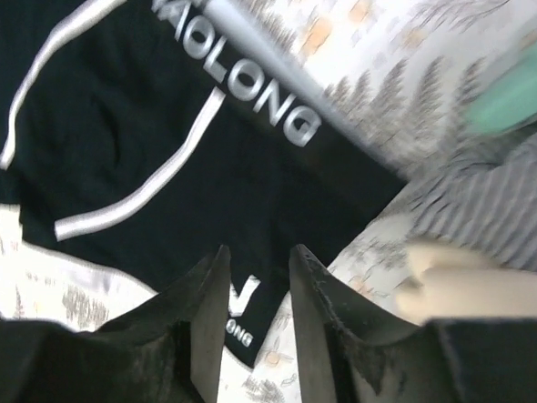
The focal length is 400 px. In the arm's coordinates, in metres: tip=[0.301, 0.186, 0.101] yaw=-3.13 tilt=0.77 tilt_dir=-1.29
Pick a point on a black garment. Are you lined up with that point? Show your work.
Black garment: pixel (278, 186)
Going straight down, the gripper lands at: (299, 215)
Gap right in the picture ≈ -0.013 m
Gap up in the picture ≈ 0.016 m
Picture right, in the arm's axes = (cos(yaw), sin(yaw)) = (cos(-3.13), sin(-3.13)) = (-1.000, -0.012)
Picture up, in the arm's axes = (-sin(yaw), cos(yaw)) = (0.012, -1.000)
Move = gap right * picture right + gap up * picture up = -0.013 * (-1.000, -0.012) + 0.016 * (0.012, -1.000) = (0.013, -0.016) m
Target = tip + move = (0.301, 0.186) + (0.013, -0.016) = (0.314, 0.170) m
Distance to move = sqrt(0.013^2 + (-0.016)^2) = 0.021 m
Lined up (within 0.02 m)? 0.021 >= 0.02, so no
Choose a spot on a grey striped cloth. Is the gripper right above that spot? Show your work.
Grey striped cloth: pixel (531, 199)
Going straight down, the gripper lands at: (299, 215)
Gap right in the picture ≈ 0.109 m
Gap up in the picture ≈ 0.016 m
Picture right, in the arm's axes = (cos(yaw), sin(yaw)) = (cos(-3.13), sin(-3.13)) = (-1.000, -0.012)
Picture up, in the arm's axes = (-sin(yaw), cos(yaw)) = (0.012, -1.000)
Move = gap right * picture right + gap up * picture up = 0.109 * (-1.000, -0.012) + 0.016 * (0.012, -1.000) = (-0.109, -0.017) m
Target = tip + move = (0.301, 0.186) + (-0.109, -0.017) = (0.192, 0.169) m
Distance to move = sqrt((-0.109)^2 + (-0.017)^2) = 0.110 m
Lined up (within 0.02 m)? 0.110 >= 0.02, so no
